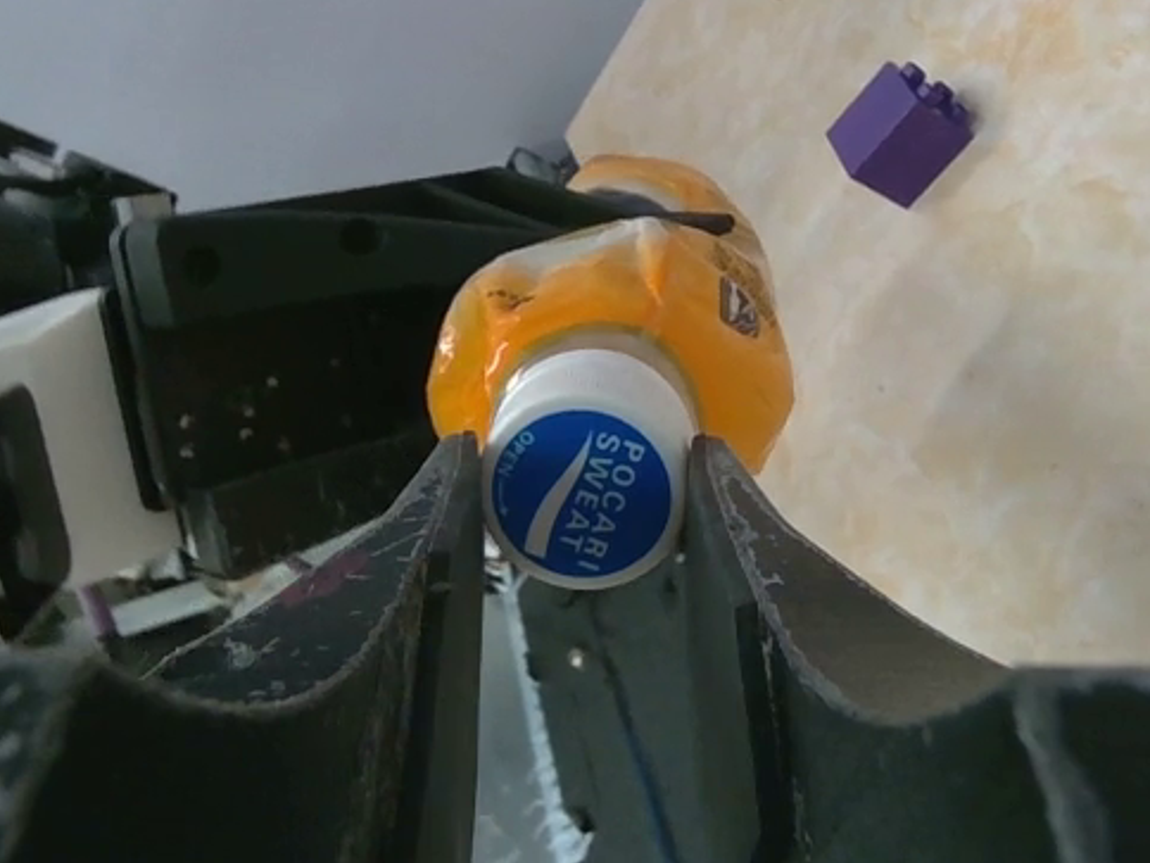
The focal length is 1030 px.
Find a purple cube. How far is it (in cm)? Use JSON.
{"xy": [899, 134], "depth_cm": 38.0}
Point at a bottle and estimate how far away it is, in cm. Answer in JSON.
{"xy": [611, 353], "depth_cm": 15.2}
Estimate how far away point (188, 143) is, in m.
0.728
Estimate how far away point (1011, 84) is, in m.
0.380
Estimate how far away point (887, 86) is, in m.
0.389
